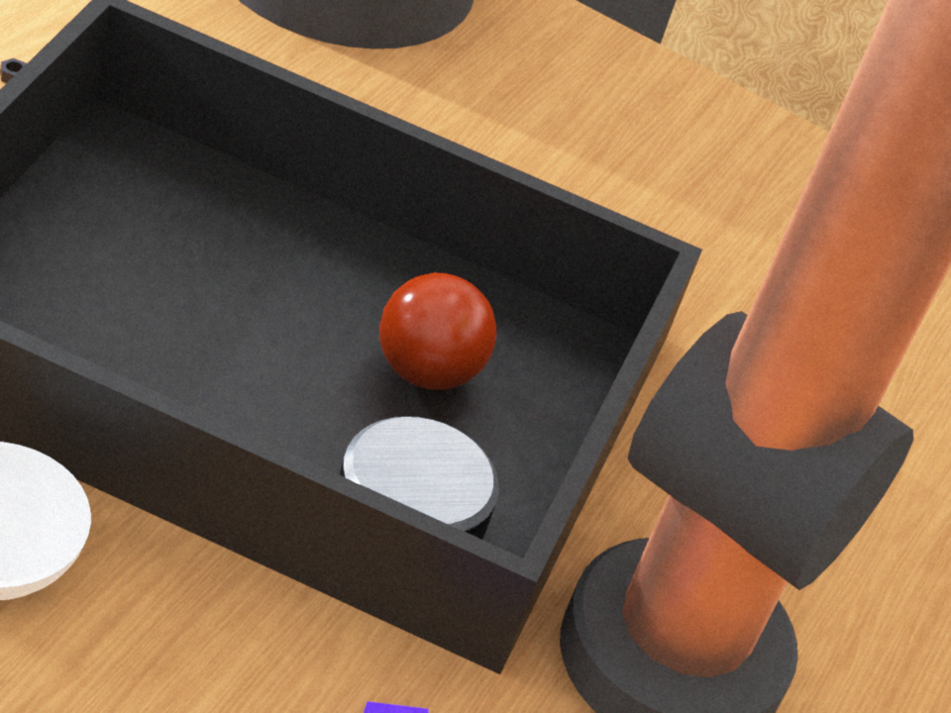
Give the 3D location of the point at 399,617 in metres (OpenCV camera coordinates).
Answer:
(-0.039, 0.135, 1.144)

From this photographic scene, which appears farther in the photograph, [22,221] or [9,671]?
[22,221]

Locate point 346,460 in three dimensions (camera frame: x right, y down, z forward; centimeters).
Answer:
(-6.9, 5.6, 117.7)

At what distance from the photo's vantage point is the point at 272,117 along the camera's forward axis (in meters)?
1.354

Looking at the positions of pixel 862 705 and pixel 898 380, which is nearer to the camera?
pixel 862 705

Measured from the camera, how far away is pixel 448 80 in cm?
150.1

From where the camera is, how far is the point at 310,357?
1273mm

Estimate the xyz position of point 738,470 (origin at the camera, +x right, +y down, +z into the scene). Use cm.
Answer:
(12.1, 5.3, 102.2)

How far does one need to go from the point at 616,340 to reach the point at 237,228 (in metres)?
0.240

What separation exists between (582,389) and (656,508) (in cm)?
9.3

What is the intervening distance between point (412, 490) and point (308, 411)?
0.338 ft

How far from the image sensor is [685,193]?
1.473 m

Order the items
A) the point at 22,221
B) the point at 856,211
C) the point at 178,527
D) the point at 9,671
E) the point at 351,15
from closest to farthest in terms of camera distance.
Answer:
the point at 856,211 → the point at 9,671 → the point at 178,527 → the point at 22,221 → the point at 351,15

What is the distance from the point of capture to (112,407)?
1126mm

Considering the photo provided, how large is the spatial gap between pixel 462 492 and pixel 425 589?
7.2 cm

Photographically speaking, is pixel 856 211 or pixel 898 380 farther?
pixel 898 380

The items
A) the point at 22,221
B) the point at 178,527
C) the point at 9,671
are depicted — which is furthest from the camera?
the point at 22,221

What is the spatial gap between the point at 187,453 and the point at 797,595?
353 mm

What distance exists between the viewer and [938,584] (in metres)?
1.265

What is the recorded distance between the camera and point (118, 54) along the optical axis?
1368 mm

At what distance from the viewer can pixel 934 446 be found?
1.350 m

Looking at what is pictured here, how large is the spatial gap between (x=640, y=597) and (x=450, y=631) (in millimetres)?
99

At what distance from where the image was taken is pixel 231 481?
1128 mm
